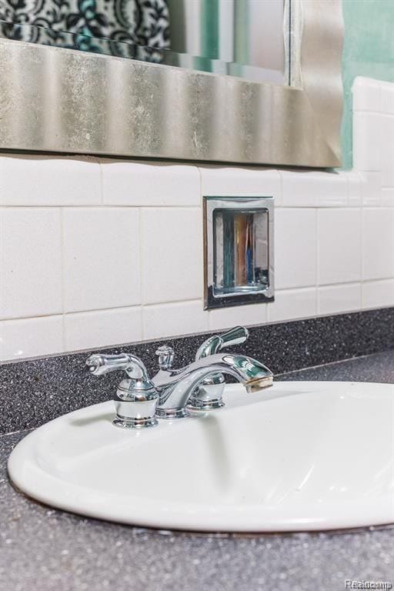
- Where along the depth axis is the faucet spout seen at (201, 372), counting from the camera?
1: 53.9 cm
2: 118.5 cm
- 2
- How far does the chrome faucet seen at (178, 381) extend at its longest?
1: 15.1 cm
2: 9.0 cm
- 1
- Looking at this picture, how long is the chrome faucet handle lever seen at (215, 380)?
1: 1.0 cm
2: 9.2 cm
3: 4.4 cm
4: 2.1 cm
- 2
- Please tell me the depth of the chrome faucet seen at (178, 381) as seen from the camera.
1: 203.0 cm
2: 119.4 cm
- 2
